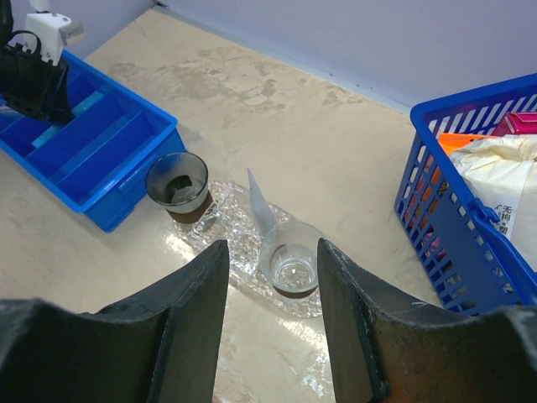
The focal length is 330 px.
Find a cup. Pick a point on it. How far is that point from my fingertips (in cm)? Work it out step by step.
Where the fingertips would meet: pixel (272, 246), depth: about 14.9 cm
Cup: pixel (288, 251), depth: about 43.0 cm
Ahead = object depth - fingertip depth = 43.0 - 14.9 = 28.1 cm
Right of the fingertips: about 1.8 cm
Down from the fingertips: about 4.0 cm
Distance = sqrt(ahead^2 + right^2 + down^2) = sqrt(28.1^2 + 1.8^2 + 4.0^2) = 28.4 cm
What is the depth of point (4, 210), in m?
0.547
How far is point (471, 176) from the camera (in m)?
0.306
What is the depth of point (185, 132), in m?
0.606
